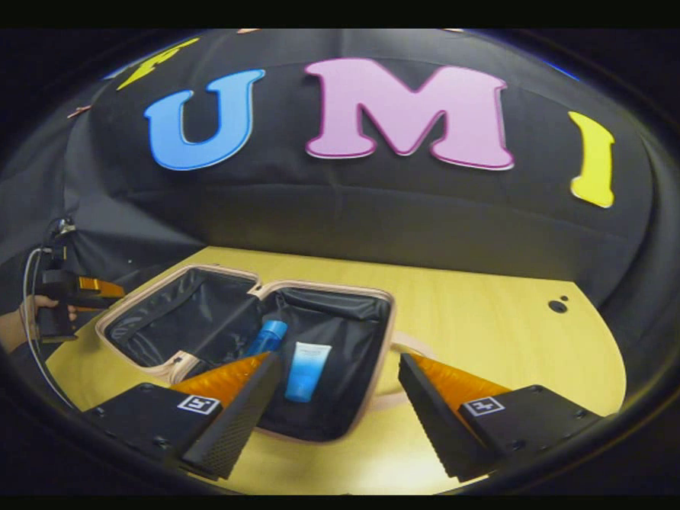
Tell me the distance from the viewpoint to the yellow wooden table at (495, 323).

0.372 m

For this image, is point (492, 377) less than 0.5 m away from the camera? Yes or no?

yes

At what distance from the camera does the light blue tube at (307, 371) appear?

0.279 m

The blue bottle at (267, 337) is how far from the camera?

0.326 m

